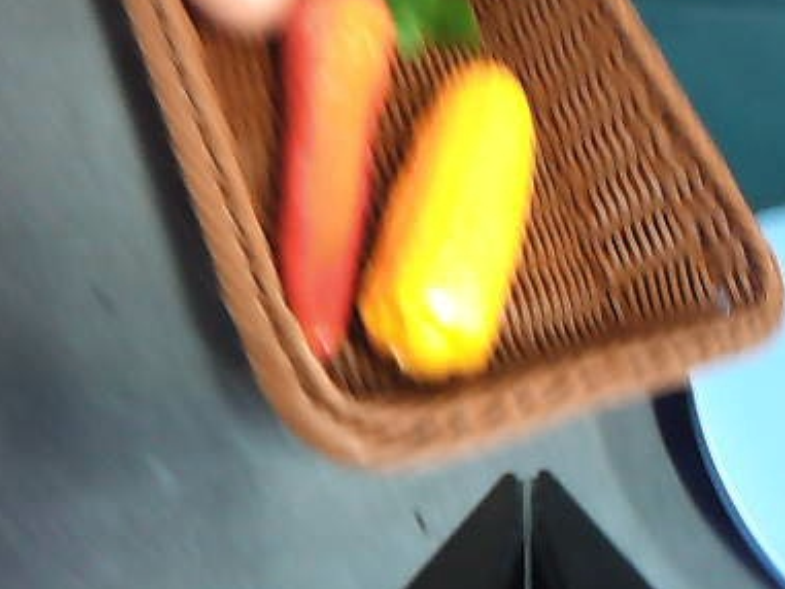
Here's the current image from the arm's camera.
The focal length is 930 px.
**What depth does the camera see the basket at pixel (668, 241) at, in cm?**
36.8

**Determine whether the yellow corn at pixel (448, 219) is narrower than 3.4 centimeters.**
no

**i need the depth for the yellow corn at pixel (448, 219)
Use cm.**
30.3

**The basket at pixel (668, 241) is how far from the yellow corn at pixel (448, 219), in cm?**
10.4

